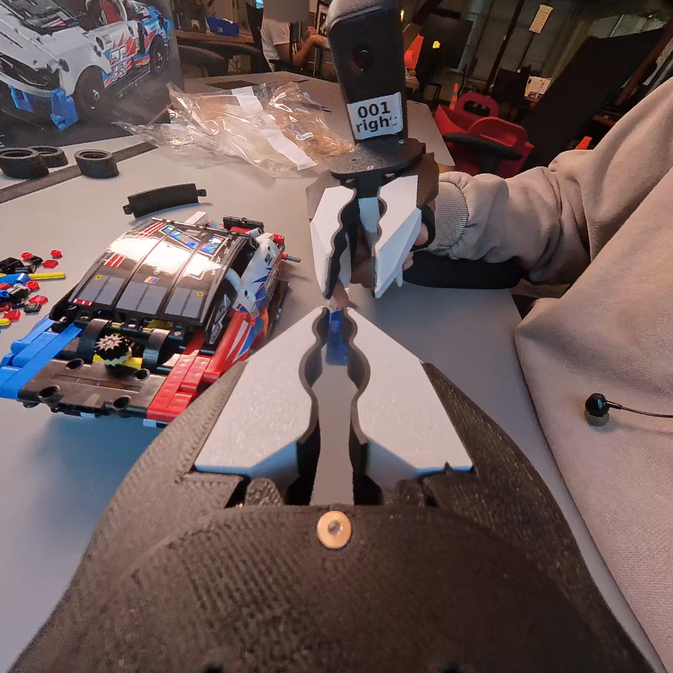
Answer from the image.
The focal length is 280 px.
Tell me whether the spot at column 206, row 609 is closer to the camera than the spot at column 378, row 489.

yes

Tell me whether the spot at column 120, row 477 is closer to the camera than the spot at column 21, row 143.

yes

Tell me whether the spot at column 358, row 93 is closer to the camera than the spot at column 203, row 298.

no

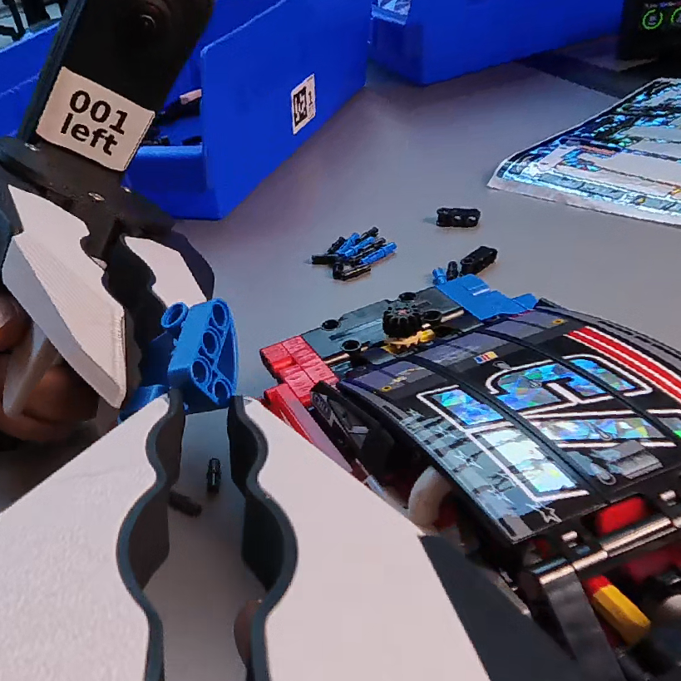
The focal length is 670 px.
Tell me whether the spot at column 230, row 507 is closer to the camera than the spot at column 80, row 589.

no

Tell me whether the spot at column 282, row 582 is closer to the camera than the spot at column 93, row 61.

yes

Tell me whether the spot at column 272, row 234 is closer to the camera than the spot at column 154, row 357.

no

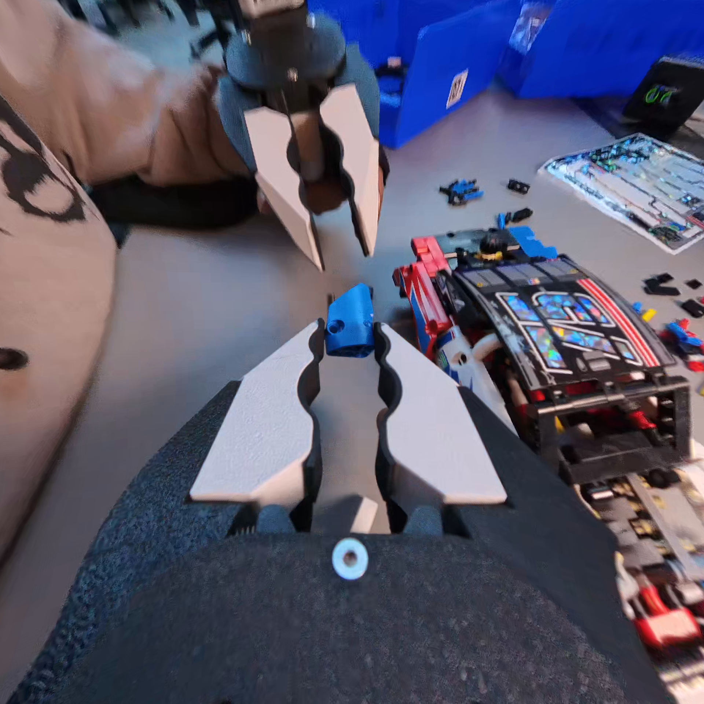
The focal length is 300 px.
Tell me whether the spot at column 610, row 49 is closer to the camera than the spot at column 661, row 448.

no

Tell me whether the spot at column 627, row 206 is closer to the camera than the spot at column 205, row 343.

no

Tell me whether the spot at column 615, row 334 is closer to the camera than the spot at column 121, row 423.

yes

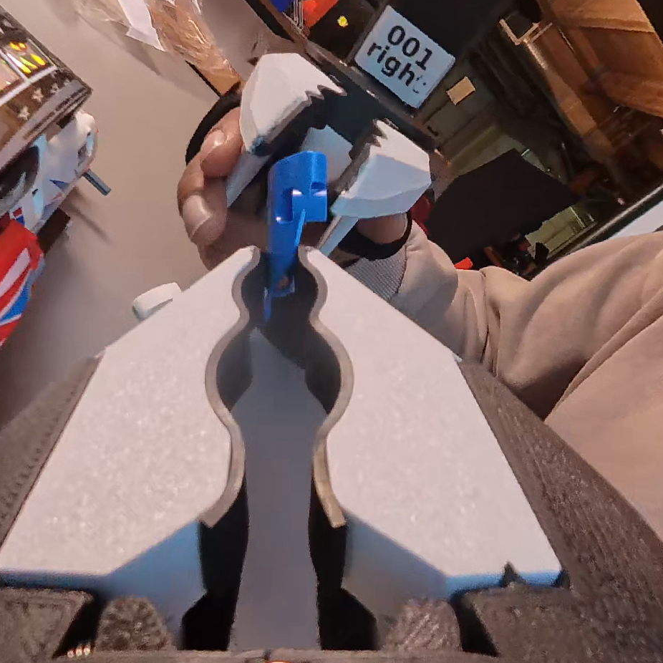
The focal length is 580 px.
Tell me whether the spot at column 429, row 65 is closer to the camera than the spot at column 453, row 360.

no

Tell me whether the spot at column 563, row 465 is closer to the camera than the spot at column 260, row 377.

yes

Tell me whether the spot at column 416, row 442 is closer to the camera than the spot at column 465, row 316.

yes

